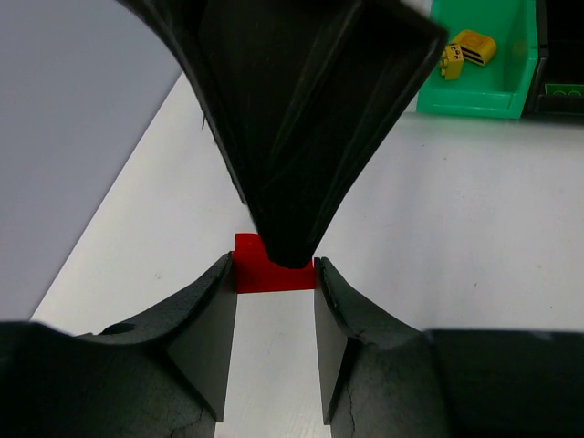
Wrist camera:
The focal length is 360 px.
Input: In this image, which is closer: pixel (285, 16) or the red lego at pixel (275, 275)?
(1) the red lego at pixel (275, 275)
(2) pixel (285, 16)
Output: 2
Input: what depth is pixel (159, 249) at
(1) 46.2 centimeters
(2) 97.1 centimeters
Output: 1
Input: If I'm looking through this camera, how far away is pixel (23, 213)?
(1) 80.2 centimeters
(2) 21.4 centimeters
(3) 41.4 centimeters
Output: 3
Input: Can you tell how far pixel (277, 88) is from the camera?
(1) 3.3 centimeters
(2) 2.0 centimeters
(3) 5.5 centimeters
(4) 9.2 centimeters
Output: 4
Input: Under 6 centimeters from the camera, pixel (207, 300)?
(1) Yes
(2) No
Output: 2
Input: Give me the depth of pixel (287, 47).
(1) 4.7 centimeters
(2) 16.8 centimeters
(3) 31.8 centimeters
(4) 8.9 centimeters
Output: 4
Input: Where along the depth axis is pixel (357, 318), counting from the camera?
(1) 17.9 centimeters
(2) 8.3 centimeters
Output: 2
